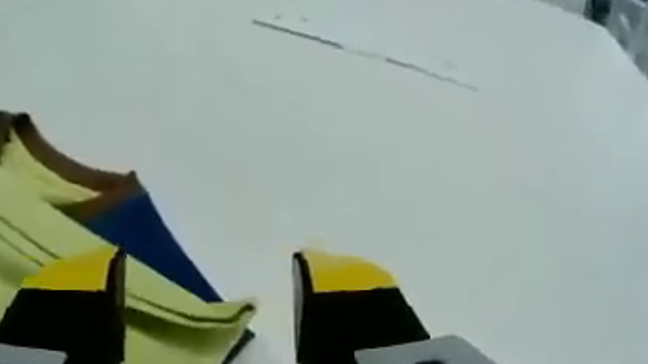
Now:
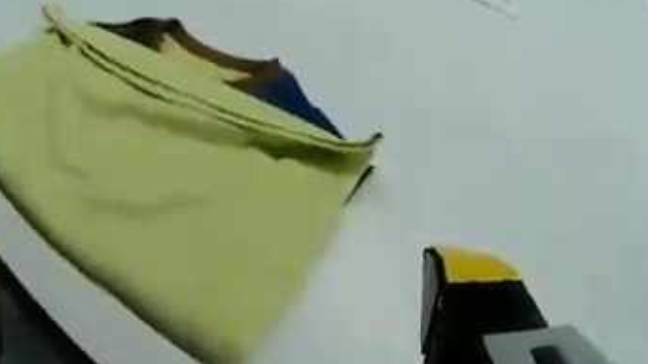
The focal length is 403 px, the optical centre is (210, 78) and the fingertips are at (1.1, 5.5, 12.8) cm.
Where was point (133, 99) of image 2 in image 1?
out of view
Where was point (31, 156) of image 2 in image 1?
out of view
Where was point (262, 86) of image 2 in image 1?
[107, 211]
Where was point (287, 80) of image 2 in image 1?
[141, 202]
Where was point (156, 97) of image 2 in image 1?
out of view
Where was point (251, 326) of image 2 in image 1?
out of view
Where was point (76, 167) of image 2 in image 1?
out of view
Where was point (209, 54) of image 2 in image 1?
[57, 162]
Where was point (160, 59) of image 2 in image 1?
out of view
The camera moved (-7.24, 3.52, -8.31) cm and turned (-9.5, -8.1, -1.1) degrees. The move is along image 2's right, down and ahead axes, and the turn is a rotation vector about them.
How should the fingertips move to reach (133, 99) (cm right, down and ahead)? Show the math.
In image 1: out of view, so can't triangulate
Depth by eye ≈ 32.7 cm
Right of the camera = (x − centre x) × depth / focal length = (133 − 210) × 32.7 / 403 = -6.2 cm
Down from the camera = (y − centre y) × depth / focal length = (99 − 78) × 32.7 / 403 = 1.7 cm
Offset = (right, down, depth) − fingertips = (-6.2, 1.7, 32.7) − (1.1, 5.5, 12.8) = (-7.3, -3.8, 19.9) cm
Would closing now pinch that exact spot? no
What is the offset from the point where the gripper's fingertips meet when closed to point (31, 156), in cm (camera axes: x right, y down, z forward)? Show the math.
In image 1: out of view, so can't triangulate
Depth by eye ≈ 28.9 cm
Right of the camera ≈ -14.0 cm
Down from the camera ≈ 6.1 cm
Offset = (right, down, depth) − fingertips = (-14.0, 6.1, 28.9) − (1.1, 5.5, 12.8) = (-15.1, 0.6, 16.1) cm
Would closing now pinch that exact spot? no
